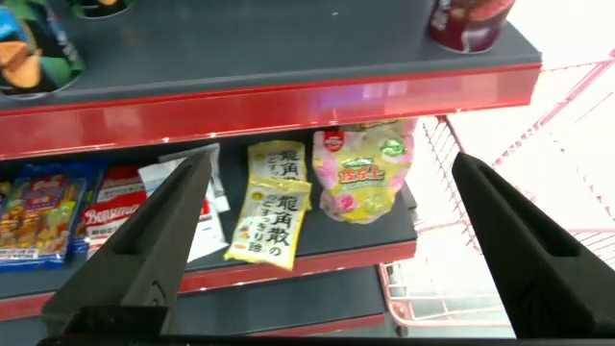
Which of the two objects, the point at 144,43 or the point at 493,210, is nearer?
the point at 493,210

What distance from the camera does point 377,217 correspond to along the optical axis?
672 mm

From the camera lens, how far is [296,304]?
95.2cm

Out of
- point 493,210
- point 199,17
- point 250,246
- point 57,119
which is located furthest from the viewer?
point 250,246

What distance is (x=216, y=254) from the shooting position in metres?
0.62

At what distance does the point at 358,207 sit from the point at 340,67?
0.39 metres

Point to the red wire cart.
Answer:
[556, 106]

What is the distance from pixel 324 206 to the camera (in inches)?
26.30

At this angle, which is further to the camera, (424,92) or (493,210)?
(424,92)

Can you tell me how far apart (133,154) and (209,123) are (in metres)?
0.55

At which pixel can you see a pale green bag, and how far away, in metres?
(370, 178), 0.582 metres

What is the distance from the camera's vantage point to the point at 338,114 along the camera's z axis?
29.8 centimetres

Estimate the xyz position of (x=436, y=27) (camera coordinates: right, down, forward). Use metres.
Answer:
(0.124, -0.141, 0.307)

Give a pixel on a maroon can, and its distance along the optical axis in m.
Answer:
(469, 22), 0.284 m

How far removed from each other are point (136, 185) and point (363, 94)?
23.07 inches

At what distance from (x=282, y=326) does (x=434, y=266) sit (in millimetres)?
558

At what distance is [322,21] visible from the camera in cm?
34.1

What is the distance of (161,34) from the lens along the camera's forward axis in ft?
1.06

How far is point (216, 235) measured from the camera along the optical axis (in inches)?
24.69

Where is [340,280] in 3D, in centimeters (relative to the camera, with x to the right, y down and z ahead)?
(10.2, 32.9, 98.8)
